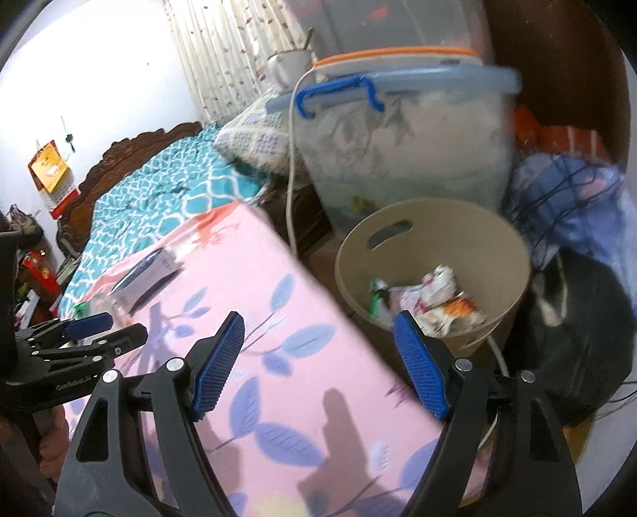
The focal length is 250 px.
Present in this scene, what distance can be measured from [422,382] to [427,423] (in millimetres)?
67

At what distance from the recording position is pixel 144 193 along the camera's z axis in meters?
1.348

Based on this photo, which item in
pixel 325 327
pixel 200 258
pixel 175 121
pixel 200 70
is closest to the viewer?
pixel 325 327

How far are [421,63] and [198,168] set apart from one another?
3.860 ft

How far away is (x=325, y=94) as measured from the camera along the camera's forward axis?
299 millimetres

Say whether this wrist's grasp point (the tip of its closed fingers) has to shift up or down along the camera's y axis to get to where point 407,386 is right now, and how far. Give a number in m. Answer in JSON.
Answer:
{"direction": "down", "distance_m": 0.047}

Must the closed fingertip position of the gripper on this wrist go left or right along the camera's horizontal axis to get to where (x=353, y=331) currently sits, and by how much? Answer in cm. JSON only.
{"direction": "right", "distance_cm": 2.5}

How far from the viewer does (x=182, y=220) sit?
1.921 feet

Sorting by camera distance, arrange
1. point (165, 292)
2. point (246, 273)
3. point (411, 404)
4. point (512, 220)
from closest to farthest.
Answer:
point (411, 404) < point (246, 273) < point (165, 292) < point (512, 220)

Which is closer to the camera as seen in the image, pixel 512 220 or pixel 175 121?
pixel 512 220

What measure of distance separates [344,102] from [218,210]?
35.8 centimetres

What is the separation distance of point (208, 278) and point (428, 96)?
1.225ft

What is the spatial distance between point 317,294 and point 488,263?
0.754 ft

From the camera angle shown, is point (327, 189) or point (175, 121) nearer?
point (327, 189)

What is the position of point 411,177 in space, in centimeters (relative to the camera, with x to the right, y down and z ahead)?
(13.9, -11.9, 33.8)

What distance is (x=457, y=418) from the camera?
4.8 cm

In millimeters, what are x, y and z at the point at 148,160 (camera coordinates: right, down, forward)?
(-1548, -873, 1702)

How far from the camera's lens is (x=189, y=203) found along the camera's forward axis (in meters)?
0.633

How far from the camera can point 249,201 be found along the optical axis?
0.641 m

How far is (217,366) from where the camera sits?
0.080 m

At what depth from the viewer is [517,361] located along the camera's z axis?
11.86 inches

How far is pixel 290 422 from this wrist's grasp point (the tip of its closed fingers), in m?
0.079

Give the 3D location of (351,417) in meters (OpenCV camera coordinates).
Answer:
(0.020, 0.102, 0.130)

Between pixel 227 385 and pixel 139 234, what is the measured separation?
81.2 cm

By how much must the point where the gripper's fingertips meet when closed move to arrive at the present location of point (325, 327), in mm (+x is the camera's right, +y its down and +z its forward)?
(4, 20, 60)

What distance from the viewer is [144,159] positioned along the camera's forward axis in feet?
5.493

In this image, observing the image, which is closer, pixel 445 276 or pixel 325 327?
pixel 325 327
